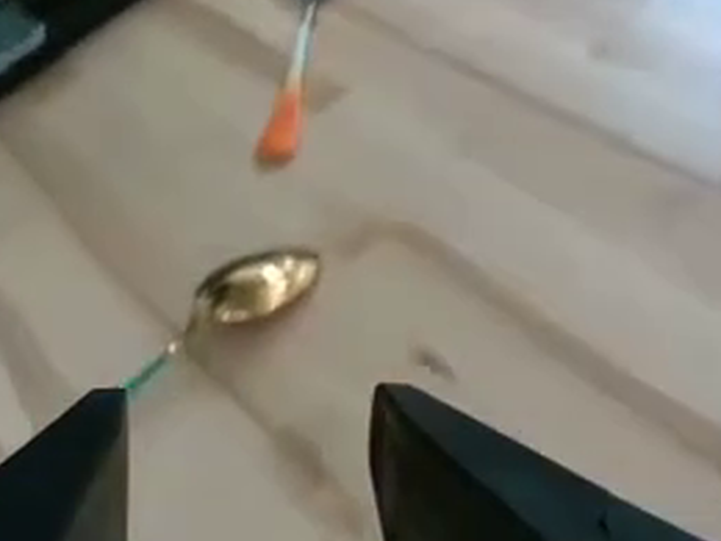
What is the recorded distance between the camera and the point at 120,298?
0.456 m

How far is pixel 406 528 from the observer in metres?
0.096

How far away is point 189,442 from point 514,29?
0.287 m

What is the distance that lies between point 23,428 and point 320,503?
155 mm

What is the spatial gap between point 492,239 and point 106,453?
0.358m

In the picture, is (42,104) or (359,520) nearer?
(359,520)

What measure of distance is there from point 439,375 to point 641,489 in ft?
0.287

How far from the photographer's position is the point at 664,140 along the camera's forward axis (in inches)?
17.59

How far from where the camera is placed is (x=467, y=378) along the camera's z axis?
1.274ft

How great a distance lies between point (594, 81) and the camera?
0.479 meters

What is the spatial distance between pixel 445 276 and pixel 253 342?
9.2 cm

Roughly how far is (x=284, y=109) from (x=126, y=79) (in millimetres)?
125

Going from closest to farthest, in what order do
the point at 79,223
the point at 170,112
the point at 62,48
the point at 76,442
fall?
1. the point at 76,442
2. the point at 79,223
3. the point at 170,112
4. the point at 62,48

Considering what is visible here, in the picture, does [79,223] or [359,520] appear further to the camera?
[79,223]

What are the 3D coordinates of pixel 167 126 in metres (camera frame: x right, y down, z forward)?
(-0.116, -0.087, 0.534)

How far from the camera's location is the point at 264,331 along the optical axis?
423mm

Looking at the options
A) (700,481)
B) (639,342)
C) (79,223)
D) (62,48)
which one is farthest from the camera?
(62,48)

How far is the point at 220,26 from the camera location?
58.4 centimetres

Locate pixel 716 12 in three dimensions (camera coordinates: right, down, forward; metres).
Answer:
(0.172, -0.128, 0.490)

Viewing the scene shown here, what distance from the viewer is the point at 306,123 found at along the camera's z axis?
19.98 inches

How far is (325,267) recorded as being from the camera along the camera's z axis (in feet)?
1.446

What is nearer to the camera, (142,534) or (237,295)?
(142,534)

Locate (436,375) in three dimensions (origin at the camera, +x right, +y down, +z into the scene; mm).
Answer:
(30, 44, 392)
